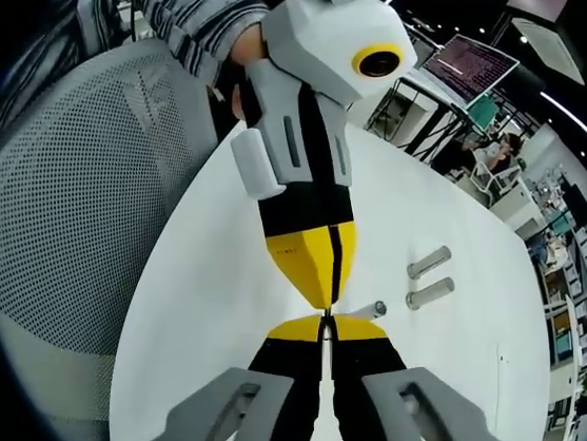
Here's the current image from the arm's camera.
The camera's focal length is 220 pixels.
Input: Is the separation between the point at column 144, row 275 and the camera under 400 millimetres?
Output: Yes.
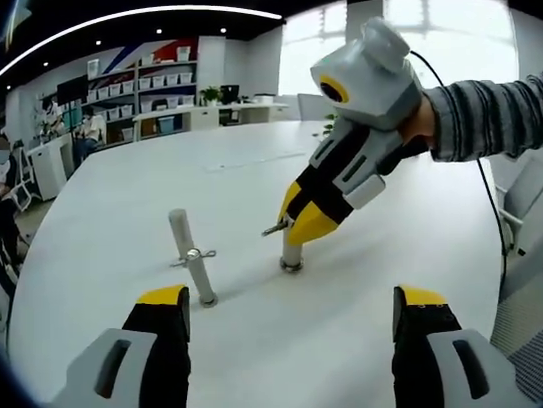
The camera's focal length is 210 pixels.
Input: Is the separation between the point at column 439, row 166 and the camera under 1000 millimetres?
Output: Yes.
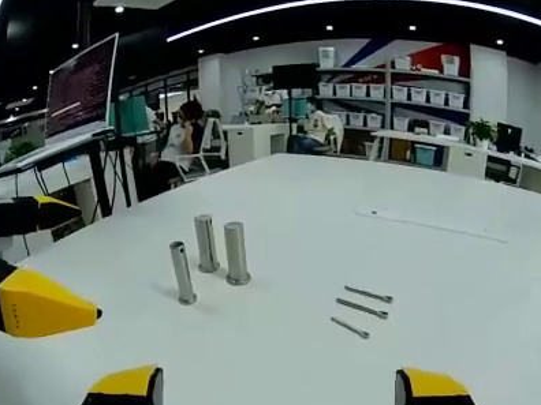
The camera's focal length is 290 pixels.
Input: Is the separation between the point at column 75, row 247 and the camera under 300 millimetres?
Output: No.
